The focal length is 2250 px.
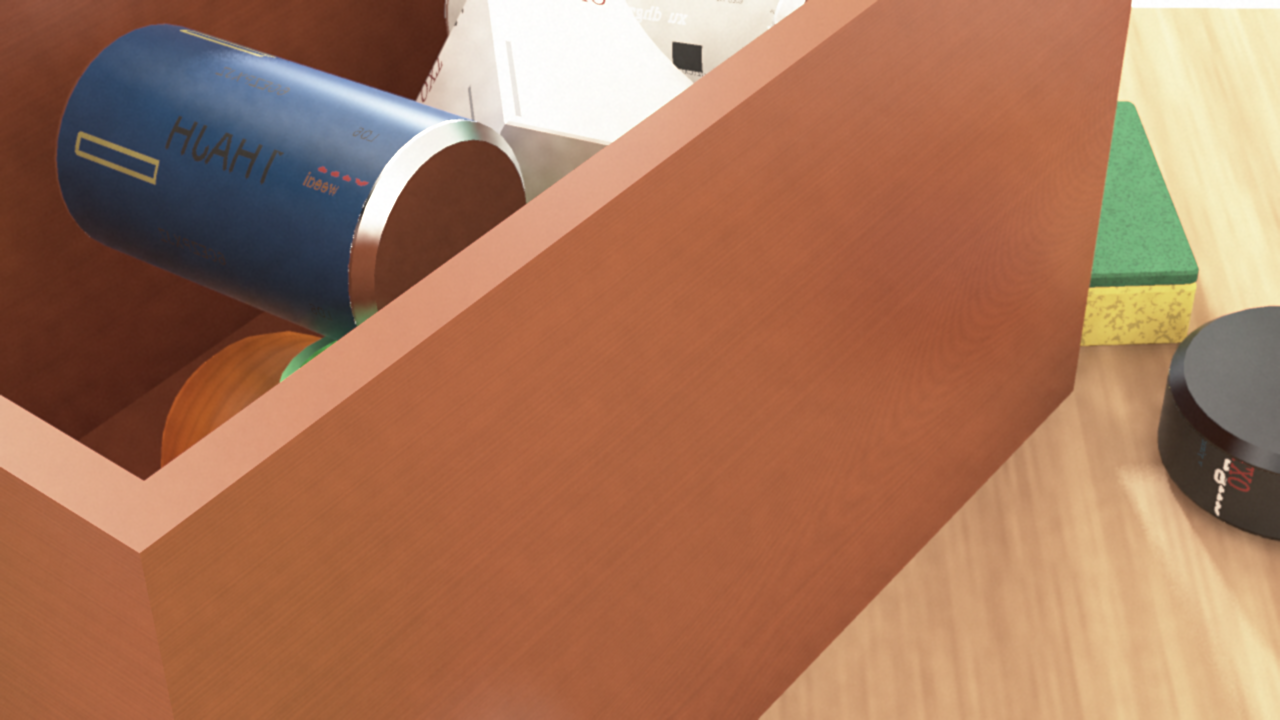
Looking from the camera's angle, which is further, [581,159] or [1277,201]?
[1277,201]

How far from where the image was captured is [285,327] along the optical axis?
787mm

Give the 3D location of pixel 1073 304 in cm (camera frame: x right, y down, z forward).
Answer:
(14.0, -1.8, 72.8)

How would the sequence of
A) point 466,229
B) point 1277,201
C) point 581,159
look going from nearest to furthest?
point 466,229
point 581,159
point 1277,201

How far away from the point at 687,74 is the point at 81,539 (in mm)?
303

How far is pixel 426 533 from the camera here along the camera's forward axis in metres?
0.465

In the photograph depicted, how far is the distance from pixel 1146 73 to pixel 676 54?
0.324 meters

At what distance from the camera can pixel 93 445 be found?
74.0cm

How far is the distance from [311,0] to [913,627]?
28.6 cm

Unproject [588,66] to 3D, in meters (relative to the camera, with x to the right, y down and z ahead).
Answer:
(-0.015, -0.084, 0.644)

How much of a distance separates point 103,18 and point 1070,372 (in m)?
0.332

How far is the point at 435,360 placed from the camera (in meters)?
0.442

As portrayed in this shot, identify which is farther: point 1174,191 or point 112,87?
point 1174,191

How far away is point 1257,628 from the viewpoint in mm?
677

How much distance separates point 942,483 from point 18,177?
0.296 meters

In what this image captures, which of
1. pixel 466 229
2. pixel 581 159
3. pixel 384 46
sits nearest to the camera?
pixel 466 229

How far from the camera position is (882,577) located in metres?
0.686

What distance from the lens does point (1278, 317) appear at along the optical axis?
73.6 centimetres

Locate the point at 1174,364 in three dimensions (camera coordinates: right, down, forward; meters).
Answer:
(0.172, 0.001, 0.722)

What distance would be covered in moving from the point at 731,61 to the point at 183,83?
16.6cm

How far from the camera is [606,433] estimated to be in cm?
51.0

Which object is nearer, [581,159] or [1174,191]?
[581,159]

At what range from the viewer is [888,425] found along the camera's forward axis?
64.3 cm
